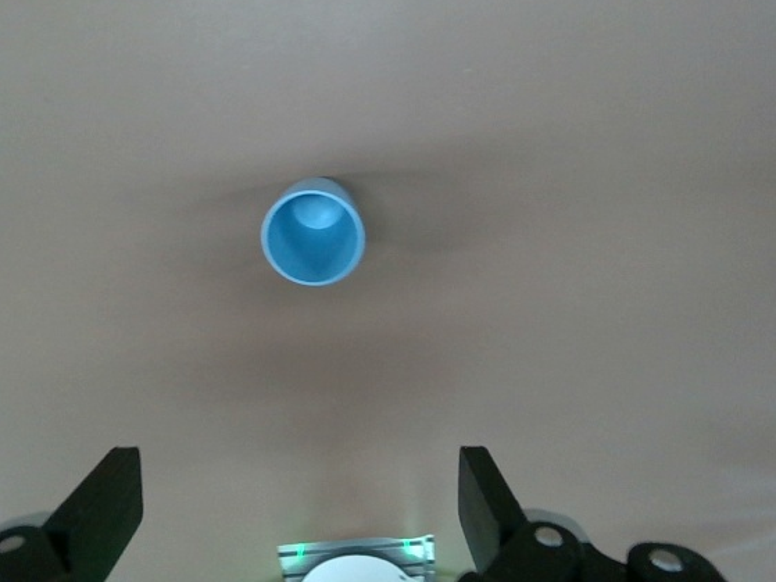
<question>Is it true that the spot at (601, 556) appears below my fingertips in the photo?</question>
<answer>Yes.</answer>
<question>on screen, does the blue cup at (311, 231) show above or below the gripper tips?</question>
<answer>Above.</answer>
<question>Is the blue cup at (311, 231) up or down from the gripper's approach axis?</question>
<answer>up</answer>
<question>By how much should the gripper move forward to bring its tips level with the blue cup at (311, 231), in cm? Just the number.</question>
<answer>36.1</answer>
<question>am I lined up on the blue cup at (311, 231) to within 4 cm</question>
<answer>No.</answer>
